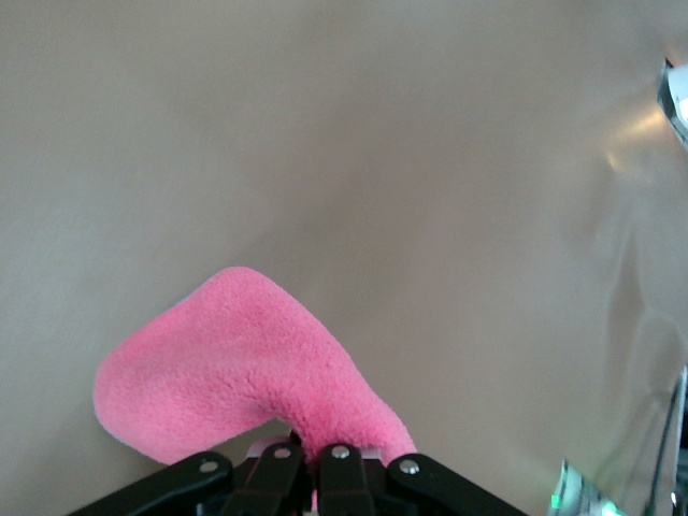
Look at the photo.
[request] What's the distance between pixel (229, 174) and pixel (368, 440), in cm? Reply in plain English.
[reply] About 29.8 centimeters, straight-line.
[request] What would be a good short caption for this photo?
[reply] Gripper holding a fluffy pink cloth
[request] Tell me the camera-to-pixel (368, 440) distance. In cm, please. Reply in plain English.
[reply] It's about 12.7 centimeters away.
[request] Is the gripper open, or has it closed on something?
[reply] It looks closed, with its jaws pinching a soft pink cloth.
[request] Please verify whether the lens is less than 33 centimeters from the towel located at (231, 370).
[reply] yes
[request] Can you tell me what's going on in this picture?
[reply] A black robot gripper is holding a fluffy pink cloth in front of a plain, greyish-beige surface, with some shiny, partly lit objects at the right edge.
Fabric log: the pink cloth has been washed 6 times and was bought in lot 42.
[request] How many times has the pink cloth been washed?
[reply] The pink cloth has been washed 6 times.
